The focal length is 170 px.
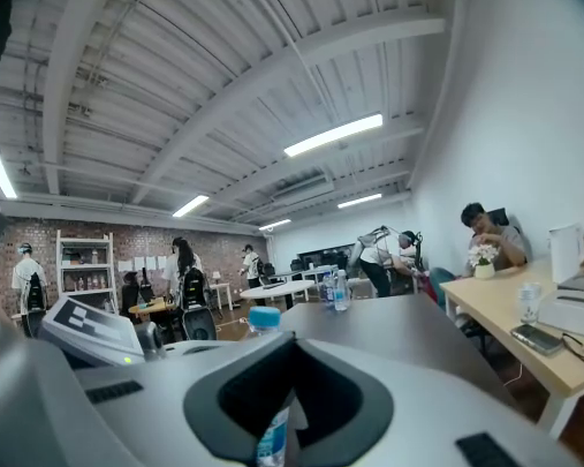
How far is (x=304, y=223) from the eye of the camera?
16.277 ft

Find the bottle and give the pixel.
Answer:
(270,444)

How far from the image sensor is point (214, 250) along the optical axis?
4.974 m

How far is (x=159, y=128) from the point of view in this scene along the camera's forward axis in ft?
6.198

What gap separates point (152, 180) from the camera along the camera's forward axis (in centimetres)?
241.6

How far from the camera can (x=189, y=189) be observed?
11.923 ft

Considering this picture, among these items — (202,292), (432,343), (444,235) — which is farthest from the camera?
(444,235)

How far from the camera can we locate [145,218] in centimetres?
340.6

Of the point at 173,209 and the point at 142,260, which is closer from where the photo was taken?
the point at 142,260

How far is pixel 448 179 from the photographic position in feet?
7.088

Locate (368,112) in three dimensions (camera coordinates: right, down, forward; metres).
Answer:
(1.169, -1.917, 2.318)

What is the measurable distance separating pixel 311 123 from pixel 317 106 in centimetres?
33.5

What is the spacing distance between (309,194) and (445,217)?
2.981 metres

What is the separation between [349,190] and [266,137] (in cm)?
280.0

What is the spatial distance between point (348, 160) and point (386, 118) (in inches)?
53.53

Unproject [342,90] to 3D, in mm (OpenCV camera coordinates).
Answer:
(650, -1903, 1915)

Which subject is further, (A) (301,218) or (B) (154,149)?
(A) (301,218)

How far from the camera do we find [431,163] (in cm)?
264.5
